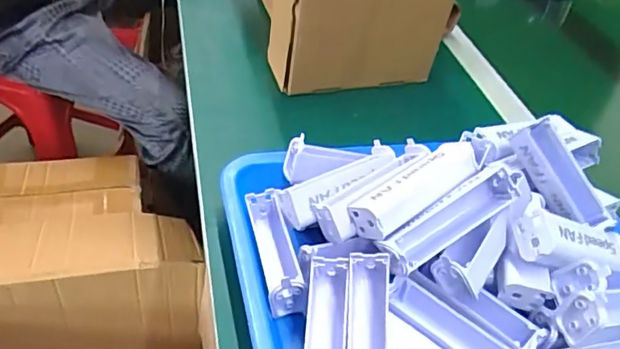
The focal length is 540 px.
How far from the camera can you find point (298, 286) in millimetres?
363

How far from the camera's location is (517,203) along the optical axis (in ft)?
1.289

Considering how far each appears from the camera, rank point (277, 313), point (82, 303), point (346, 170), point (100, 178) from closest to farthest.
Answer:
1. point (277, 313)
2. point (346, 170)
3. point (82, 303)
4. point (100, 178)

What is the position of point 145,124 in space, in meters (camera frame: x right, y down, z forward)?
(-0.318, -0.095, 1.032)

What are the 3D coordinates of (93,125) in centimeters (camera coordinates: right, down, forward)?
(-62.3, -13.8, 152.8)

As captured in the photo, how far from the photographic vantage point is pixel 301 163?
46.3cm

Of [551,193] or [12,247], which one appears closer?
[551,193]

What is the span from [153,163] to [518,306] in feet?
2.781

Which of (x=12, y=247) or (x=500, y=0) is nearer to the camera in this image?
(x=12, y=247)

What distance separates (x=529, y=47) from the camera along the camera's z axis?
1.098 metres

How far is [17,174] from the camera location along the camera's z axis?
1.030 meters

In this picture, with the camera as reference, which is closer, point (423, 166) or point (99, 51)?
point (423, 166)

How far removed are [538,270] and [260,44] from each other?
505 mm

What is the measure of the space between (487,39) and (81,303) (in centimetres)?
83.5

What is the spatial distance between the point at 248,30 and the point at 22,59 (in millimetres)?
546

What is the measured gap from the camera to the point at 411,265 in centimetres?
36.8

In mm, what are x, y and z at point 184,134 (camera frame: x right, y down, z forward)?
(-241, -76, 1023)

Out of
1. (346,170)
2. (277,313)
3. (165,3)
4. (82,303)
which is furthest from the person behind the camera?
(165,3)

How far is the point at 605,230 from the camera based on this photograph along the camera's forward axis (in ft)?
1.391

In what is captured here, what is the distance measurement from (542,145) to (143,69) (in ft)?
2.593

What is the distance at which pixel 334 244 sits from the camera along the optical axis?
40.2 cm

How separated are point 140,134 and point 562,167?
2.703 ft

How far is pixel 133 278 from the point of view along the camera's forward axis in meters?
0.799
